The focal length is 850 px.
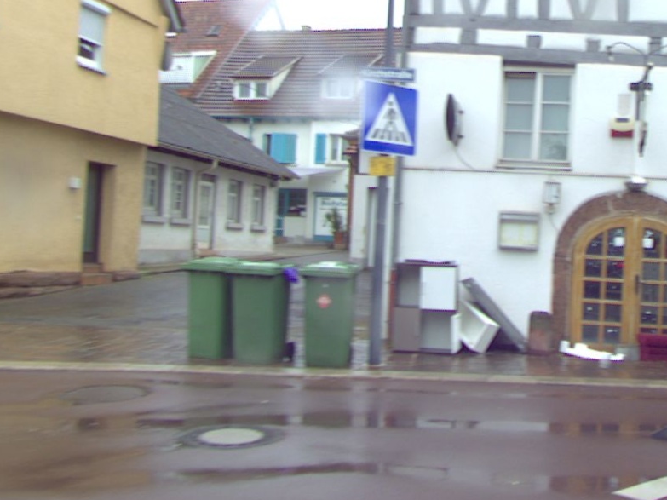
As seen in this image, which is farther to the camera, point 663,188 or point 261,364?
point 663,188

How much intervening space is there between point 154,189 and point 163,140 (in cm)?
171

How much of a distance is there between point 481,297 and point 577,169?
2034 millimetres

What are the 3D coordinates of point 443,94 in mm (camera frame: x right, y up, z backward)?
(1488, 2008, -11195)

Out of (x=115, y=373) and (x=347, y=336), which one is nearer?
(x=115, y=373)

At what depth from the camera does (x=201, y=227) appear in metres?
25.5

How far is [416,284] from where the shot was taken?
1050 centimetres

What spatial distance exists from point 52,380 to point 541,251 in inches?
236

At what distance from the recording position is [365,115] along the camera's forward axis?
9005 millimetres

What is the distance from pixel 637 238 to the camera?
10523mm

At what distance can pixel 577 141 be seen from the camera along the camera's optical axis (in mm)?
10754

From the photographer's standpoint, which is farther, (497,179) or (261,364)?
(497,179)

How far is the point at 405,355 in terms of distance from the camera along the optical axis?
9.82m

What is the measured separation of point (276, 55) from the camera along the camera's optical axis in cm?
4392

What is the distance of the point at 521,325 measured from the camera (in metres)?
10.8

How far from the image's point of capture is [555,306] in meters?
10.9

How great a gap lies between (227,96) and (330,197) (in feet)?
25.3

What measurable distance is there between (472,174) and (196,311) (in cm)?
400

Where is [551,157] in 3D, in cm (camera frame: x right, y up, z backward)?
(291, 119, -1097)

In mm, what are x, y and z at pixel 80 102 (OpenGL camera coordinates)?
(-4795, 2742, -16993)

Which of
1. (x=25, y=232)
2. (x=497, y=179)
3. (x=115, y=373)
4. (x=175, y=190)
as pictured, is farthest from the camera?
(x=175, y=190)

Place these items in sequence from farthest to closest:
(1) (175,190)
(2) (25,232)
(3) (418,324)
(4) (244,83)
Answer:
(4) (244,83) → (1) (175,190) → (2) (25,232) → (3) (418,324)

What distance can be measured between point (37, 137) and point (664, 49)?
11.3 meters
